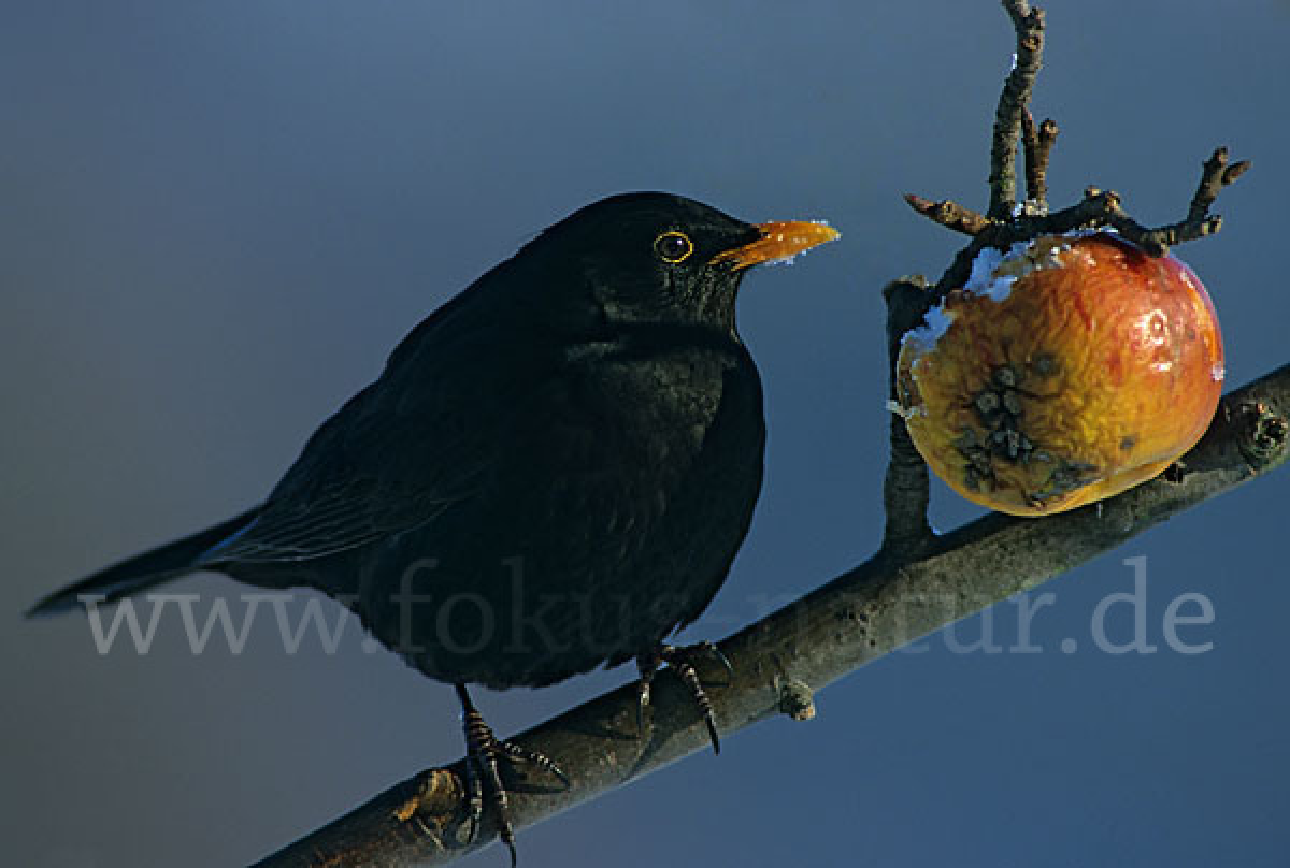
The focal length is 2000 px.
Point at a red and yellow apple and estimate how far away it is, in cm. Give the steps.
Position in the image: (1061, 374)
Edge pixels: (910, 430), (1215, 319)
Apparent span = √((1215 − 910)² + (430 − 319)²) = 325 px
Physical span ≈ 6.2 cm
Distance from the camera = focal length × physical span ÷ apparent span = 2000 × 6.2 ÷ 325 = 38.2 cm
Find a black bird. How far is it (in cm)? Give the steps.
Position in the image: (529, 465)
Edge pixels: (33, 613), (833, 233)
Apparent span = √((833 − 33)² + (613 − 233)²) = 886 px
Physical span ≈ 20.9 cm
Distance from the camera = focal length × physical span ÷ apparent span = 2000 × 20.9 ÷ 886 = 47.2 cm
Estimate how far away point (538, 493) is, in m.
0.456
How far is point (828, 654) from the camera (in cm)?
45.6
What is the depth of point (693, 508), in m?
0.460
